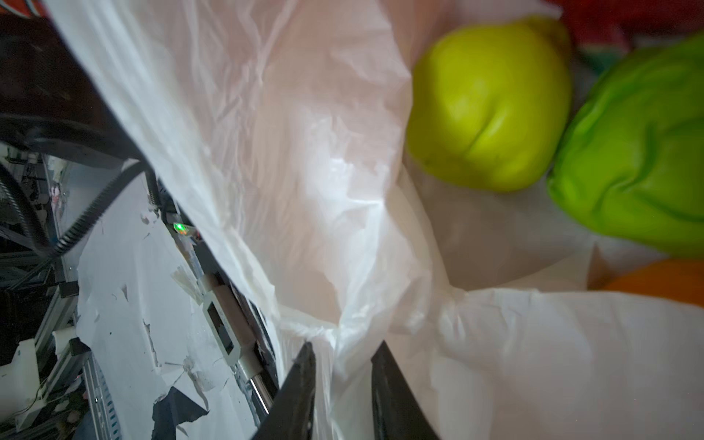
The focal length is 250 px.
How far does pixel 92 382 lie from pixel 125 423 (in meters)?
0.151

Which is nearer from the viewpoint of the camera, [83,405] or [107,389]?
[107,389]

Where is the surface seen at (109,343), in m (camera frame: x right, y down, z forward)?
(-0.398, 0.207, 0.417)

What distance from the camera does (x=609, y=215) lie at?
0.088m

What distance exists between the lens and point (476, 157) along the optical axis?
0.103 meters

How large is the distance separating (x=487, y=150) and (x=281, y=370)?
16.4cm

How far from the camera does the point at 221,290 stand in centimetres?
24.6

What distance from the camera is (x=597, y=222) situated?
0.094 metres

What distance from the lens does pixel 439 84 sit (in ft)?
0.321

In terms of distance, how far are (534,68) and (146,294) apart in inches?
18.36

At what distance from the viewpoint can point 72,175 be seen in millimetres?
524

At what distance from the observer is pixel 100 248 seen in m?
0.439

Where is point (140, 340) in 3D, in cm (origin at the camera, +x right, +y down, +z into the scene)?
(-29.9, 17.6, 36.1)

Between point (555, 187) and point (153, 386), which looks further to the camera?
point (153, 386)

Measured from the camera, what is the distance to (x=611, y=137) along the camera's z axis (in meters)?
0.083

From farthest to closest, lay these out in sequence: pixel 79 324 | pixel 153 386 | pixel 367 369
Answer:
pixel 79 324
pixel 153 386
pixel 367 369

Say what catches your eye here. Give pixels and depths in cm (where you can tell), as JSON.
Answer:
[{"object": "crinkly translucent-white plastic bag", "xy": [285, 152]}, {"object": "yellow-green fruit", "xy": [491, 106], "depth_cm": 9.3}]
